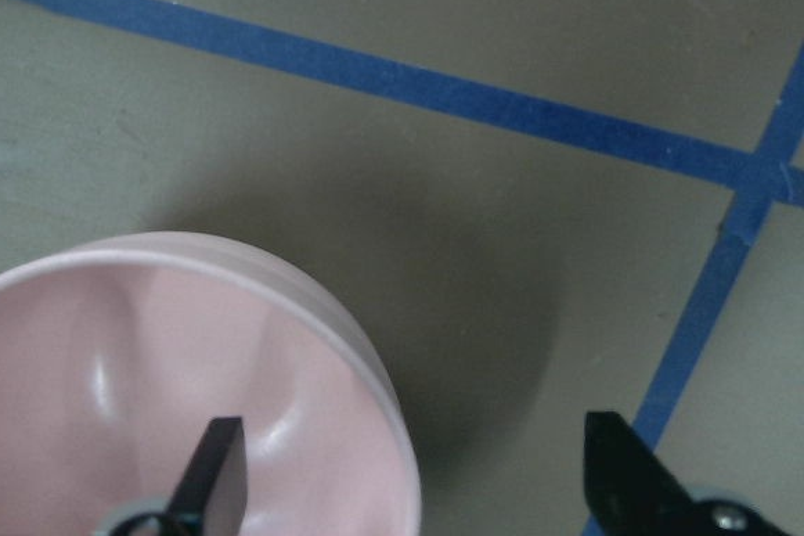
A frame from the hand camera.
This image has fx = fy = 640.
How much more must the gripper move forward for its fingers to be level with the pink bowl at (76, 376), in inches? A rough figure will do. About 1in, forward only.
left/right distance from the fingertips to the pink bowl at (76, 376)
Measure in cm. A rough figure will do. Roughly 10cm to the left for the pink bowl at (76, 376).
